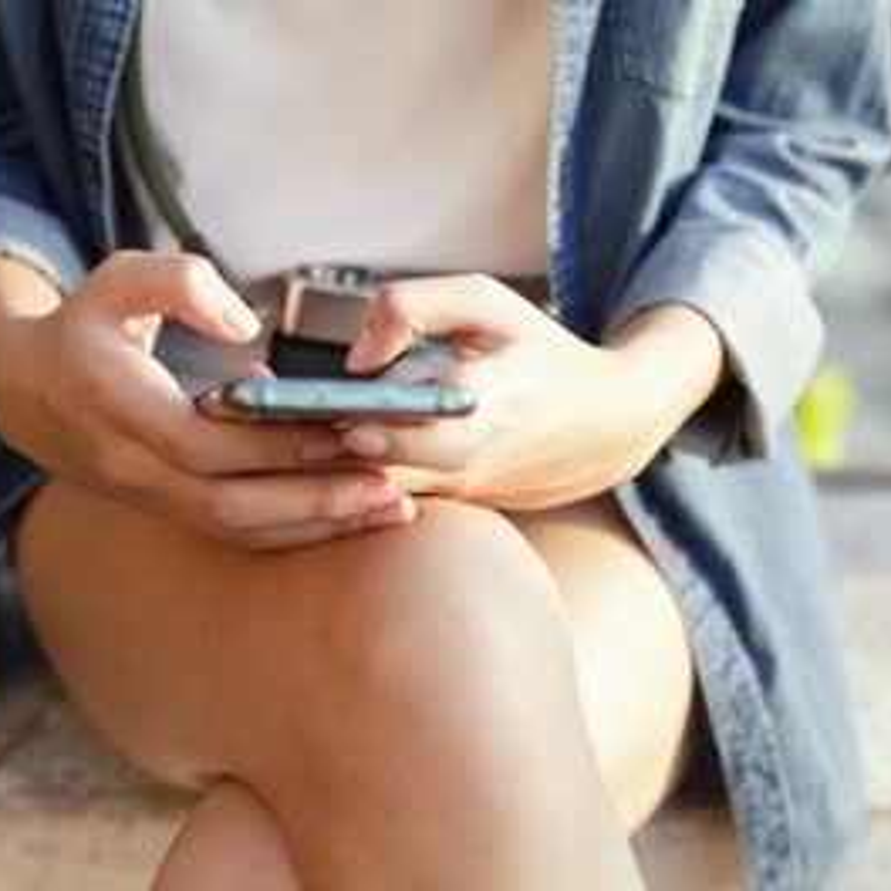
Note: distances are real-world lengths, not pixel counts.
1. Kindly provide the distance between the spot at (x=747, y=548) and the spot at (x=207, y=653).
1.0 ft.
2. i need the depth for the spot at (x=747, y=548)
6.5 ft.
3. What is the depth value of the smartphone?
5.3 ft.
